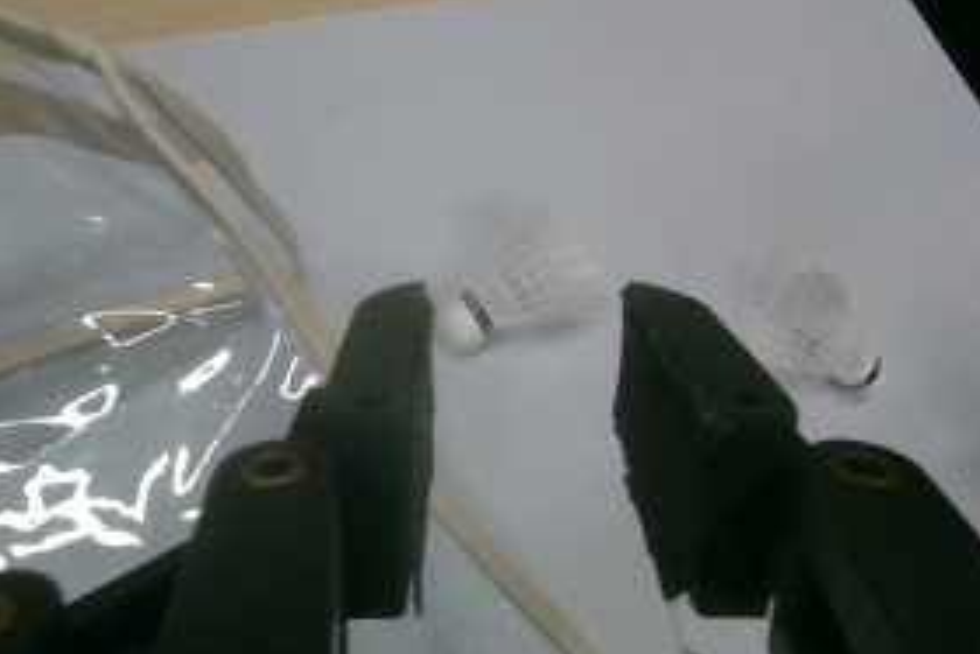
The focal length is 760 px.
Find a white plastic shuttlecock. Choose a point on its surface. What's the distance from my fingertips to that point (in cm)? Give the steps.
Where the fingertips would meet: pixel (517, 350), depth ≈ 11.4 cm
White plastic shuttlecock: pixel (810, 344), depth ≈ 45.1 cm
Forward = object depth - fingertip depth = 45.1 - 11.4 = 33.7 cm
Right of the fingertips ≈ 20.3 cm
Down from the fingertips ≈ 1.9 cm
Total distance = √(forward² + right² + down²) = √(33.7² + 20.3² + 1.9²) = 39.4 cm
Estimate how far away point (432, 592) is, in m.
0.34
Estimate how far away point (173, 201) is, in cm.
36.8
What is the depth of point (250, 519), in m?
0.06
